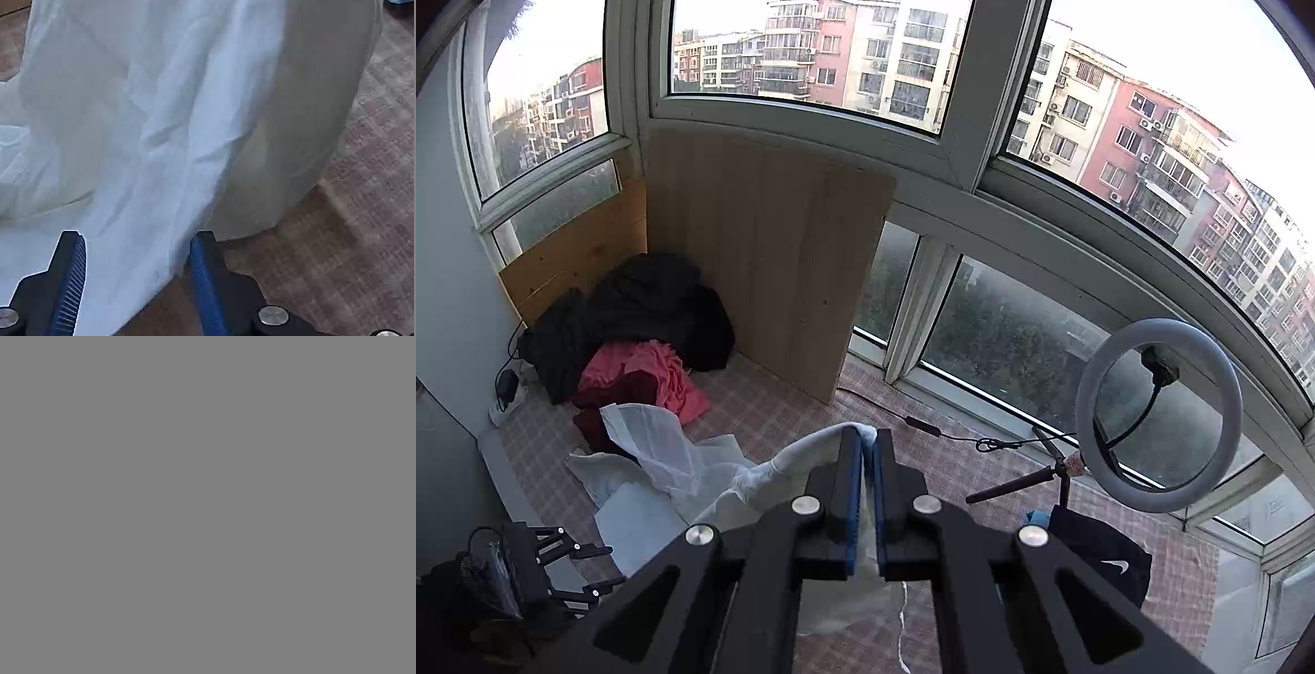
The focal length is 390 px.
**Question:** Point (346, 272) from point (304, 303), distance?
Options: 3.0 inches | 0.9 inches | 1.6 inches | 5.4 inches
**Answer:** 1.6 inches

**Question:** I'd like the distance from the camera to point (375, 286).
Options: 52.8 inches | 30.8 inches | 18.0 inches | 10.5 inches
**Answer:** 10.5 inches

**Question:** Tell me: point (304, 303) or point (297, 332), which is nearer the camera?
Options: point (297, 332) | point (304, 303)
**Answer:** point (297, 332)

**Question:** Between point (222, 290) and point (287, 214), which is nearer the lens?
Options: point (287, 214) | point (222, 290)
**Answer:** point (222, 290)

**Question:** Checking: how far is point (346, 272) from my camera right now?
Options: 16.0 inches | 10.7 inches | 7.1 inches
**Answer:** 10.7 inches

